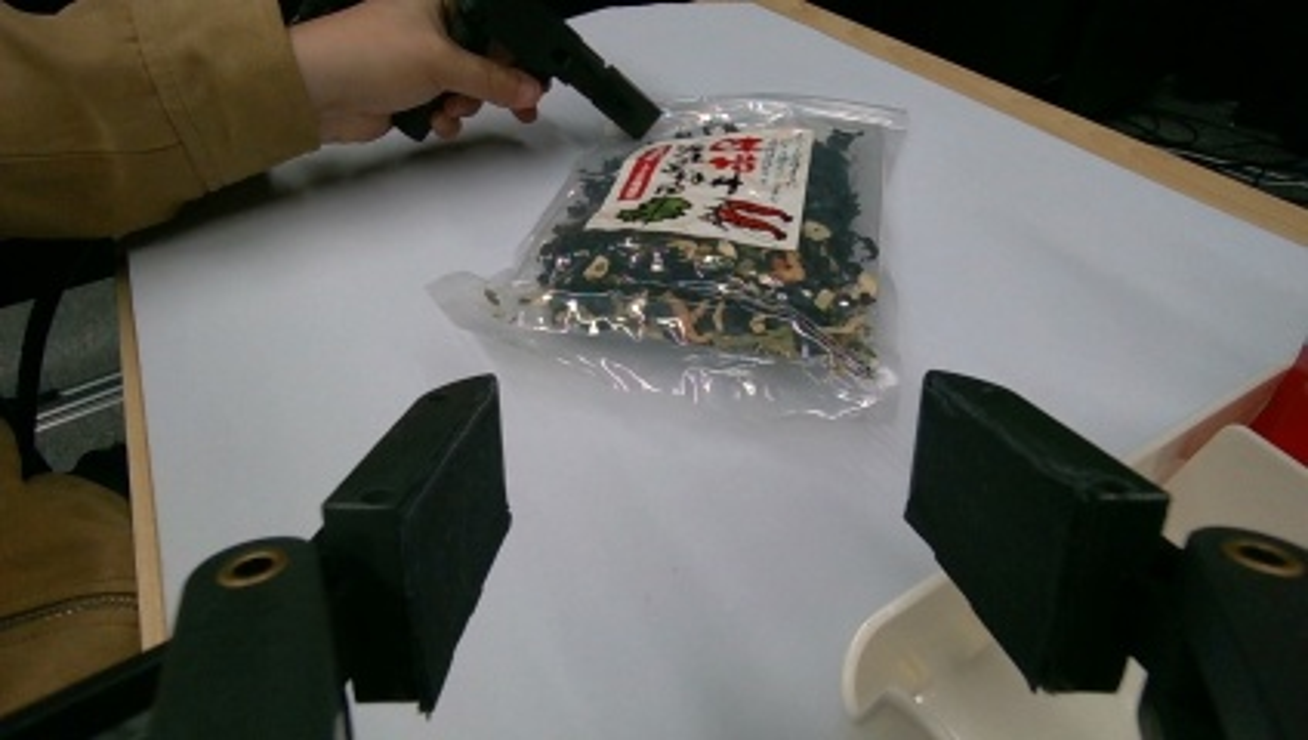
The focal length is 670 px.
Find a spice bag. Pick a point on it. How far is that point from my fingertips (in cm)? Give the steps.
Where the fingertips would meet: at (705, 421), depth ≈ 11.2 cm
Spice bag: at (692, 285), depth ≈ 28.9 cm
Forward = object depth - fingertip depth = 28.9 - 11.2 = 17.7 cm
Right of the fingertips ≈ 0.9 cm
Down from the fingertips ≈ -4.6 cm
Distance = sqrt(forward^2 + right^2 + down^2) = sqrt(17.7^2 + 0.9^2 + (-4.6)^2) = 18.3 cm
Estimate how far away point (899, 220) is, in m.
0.355
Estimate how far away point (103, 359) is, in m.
1.280
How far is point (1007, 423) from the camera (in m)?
0.082
